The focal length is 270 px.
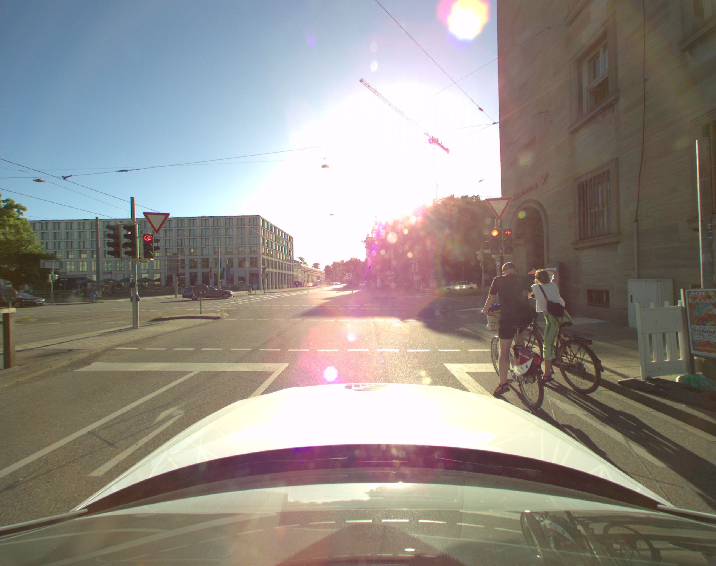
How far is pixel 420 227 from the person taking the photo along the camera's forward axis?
42.9m

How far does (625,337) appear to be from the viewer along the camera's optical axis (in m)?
6.14

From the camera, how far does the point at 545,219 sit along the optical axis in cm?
1095

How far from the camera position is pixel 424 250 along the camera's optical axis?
42251 millimetres

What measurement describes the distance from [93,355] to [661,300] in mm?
10367

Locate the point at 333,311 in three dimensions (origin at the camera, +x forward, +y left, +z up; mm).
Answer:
(14901, 1657, -1629)

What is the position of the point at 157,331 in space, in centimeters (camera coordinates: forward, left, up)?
(868, 666, -160)

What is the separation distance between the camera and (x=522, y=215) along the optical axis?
13.1 m

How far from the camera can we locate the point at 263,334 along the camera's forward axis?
8.14 metres

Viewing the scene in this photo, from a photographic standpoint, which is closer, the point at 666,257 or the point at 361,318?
the point at 666,257

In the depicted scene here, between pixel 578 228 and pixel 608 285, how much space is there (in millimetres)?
2198

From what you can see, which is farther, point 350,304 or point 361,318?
point 350,304

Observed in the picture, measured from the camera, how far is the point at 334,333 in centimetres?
832

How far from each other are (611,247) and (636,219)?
1.02 meters

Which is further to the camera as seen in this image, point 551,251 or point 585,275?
point 551,251

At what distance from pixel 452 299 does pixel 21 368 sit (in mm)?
21046

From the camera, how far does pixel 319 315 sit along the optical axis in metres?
12.9

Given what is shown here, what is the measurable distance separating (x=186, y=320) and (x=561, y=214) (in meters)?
15.3

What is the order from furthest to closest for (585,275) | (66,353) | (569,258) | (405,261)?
(405,261)
(569,258)
(585,275)
(66,353)

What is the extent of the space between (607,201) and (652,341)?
6.48 m

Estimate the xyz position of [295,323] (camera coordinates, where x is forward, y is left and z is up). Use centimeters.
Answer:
(1046, 265, -161)

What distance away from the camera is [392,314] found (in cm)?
1317

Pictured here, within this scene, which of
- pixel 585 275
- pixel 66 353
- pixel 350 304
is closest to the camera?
pixel 66 353
